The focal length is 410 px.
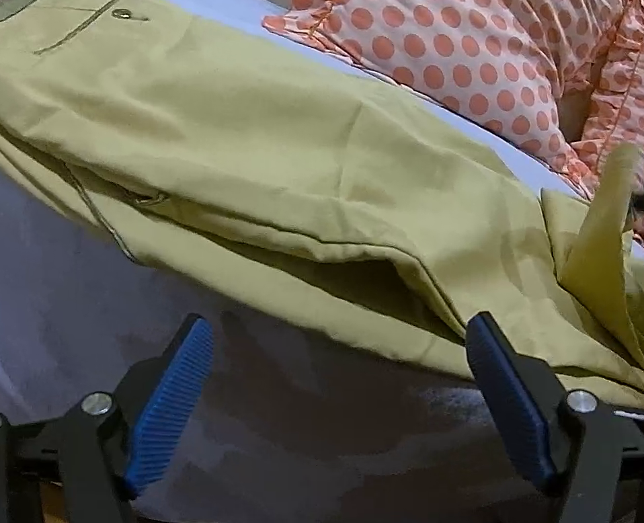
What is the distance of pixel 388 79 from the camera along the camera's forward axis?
45.2 cm

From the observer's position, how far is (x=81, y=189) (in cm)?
11.9

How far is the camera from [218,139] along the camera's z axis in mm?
163

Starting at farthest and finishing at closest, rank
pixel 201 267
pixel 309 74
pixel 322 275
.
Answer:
pixel 309 74
pixel 322 275
pixel 201 267

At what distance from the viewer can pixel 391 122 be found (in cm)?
22.7

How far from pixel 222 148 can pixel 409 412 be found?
0.132 metres

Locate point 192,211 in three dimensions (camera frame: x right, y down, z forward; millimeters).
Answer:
(-42, -16, 128)

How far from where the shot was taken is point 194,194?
0.414 ft

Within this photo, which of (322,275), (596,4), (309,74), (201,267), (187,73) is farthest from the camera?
(596,4)

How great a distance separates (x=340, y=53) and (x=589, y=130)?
464 millimetres

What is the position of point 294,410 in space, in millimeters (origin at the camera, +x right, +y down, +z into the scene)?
(-12, 62, 164)

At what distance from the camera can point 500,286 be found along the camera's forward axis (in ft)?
0.685

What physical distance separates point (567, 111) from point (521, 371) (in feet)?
2.346

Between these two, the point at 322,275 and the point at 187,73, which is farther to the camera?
the point at 187,73

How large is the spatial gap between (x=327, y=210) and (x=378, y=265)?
0.097ft

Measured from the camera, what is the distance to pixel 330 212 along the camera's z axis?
14.2 cm

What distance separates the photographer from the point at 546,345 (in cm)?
18.6

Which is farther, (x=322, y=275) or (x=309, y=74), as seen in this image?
(x=309, y=74)

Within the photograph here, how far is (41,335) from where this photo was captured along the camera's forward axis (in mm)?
152

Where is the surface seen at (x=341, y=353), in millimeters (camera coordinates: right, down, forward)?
(6, 32, 142)

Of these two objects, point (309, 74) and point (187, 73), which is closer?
point (187, 73)

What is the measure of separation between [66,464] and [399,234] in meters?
0.124

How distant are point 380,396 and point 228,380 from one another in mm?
60
